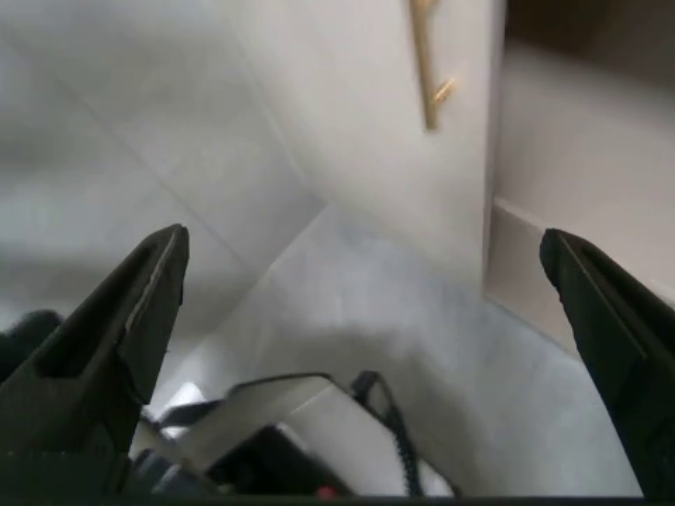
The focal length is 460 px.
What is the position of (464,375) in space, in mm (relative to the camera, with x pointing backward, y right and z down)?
(-832, 227, 220)

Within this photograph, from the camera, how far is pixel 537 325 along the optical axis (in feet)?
2.386

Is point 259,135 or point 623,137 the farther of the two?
point 259,135

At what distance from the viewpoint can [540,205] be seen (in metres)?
0.515

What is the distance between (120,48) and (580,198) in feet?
1.842

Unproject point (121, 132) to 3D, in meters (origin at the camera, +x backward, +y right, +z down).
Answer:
(-0.625, -0.293, -0.163)

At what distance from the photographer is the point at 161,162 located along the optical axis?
695mm

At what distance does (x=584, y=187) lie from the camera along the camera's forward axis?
511mm

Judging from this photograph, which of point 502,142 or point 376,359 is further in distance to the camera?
point 376,359

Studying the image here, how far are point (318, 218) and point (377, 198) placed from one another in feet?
1.096

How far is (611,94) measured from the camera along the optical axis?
1.807ft

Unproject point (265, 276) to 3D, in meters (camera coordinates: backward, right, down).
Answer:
(-1.034, -0.162, 0.051)

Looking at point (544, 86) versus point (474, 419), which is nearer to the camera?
point (544, 86)

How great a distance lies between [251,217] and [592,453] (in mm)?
706

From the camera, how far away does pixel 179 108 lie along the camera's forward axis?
66.5cm

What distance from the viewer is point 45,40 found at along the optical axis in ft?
1.635

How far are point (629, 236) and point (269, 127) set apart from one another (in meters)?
0.566

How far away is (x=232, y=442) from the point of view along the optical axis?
0.678 m

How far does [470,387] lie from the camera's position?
821mm

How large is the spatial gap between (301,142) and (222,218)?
0.210 meters

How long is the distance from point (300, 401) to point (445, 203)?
0.349m
